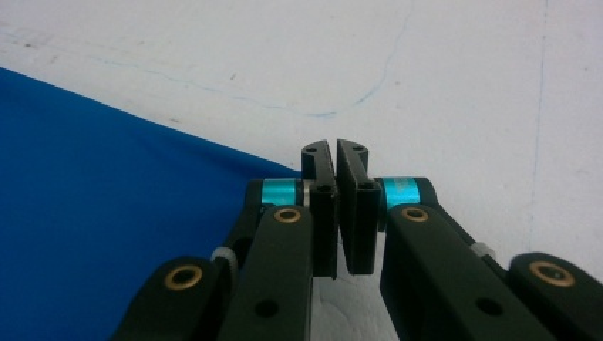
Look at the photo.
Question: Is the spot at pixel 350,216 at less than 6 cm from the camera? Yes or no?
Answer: No

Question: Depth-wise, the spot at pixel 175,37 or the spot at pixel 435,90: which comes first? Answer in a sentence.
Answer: The spot at pixel 435,90 is nearer the lens.

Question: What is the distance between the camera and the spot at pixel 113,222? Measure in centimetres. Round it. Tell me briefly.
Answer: Estimated at 12 cm.

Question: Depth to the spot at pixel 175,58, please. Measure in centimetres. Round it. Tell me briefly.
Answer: About 18 cm from the camera.

